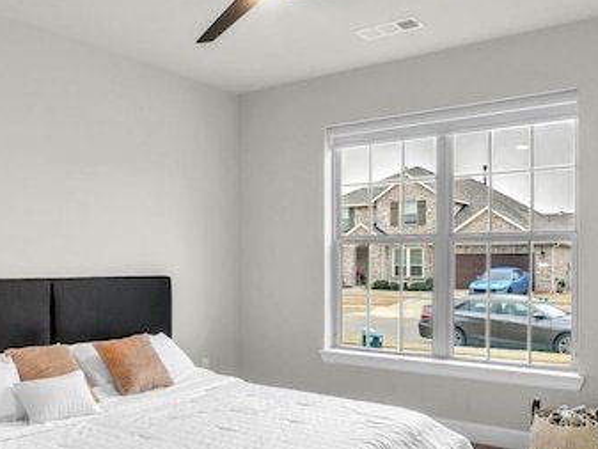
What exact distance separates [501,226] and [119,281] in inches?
105

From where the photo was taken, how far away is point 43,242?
376 centimetres

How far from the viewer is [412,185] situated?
4.76 metres

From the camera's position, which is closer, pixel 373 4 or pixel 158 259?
pixel 373 4

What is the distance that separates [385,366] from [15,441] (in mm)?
2789

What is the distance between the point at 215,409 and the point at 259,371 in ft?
6.70

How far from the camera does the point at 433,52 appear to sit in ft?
14.8

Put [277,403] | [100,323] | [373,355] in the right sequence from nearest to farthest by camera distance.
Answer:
1. [277,403]
2. [100,323]
3. [373,355]

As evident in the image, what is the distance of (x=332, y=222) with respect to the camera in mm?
5043

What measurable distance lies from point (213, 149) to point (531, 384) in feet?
9.74

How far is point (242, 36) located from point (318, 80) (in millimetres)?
1085

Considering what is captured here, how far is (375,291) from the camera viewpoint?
4877 millimetres

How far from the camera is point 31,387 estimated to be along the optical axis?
2.89 metres

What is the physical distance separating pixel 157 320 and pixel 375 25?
2.47 m

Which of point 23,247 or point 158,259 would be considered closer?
point 23,247

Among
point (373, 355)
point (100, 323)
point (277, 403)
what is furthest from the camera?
point (373, 355)

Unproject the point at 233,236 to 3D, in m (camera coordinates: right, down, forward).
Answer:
(-0.58, 0.12, 5.31)

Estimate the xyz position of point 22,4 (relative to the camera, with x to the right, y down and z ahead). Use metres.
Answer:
(-1.59, -1.25, 3.47)

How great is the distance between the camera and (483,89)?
4342 millimetres

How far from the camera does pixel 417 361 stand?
447 cm

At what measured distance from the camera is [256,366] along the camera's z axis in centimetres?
519

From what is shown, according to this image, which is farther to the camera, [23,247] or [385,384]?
[385,384]

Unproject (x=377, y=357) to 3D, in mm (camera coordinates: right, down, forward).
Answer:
(576, 1008, 4630)
